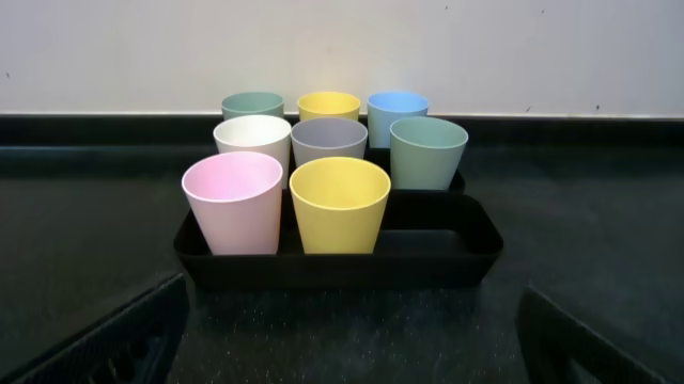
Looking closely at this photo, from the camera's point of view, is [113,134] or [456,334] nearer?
[456,334]

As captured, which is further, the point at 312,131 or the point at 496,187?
the point at 496,187

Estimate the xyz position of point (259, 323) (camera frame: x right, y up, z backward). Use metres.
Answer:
(-0.057, -0.099, -0.261)

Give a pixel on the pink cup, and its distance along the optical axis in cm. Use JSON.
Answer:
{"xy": [232, 203], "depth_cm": 23.6}

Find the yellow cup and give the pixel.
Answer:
[341, 205]

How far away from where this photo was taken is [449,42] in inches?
16.99

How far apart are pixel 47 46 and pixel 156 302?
1.668ft

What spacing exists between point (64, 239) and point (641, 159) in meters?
0.727

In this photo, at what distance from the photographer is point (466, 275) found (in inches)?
11.01

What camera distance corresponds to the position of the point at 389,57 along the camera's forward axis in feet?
1.438

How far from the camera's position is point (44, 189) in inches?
16.01

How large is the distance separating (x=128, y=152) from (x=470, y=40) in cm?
48.3

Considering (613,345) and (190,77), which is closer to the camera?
(613,345)

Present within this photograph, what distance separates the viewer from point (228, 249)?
26.5 cm

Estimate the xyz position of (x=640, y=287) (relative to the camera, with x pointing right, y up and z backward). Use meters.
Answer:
(0.256, -0.079, -0.287)

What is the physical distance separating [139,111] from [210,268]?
0.316 m

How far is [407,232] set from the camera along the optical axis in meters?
0.350

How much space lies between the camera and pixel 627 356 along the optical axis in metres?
0.062

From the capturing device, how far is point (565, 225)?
0.358 metres
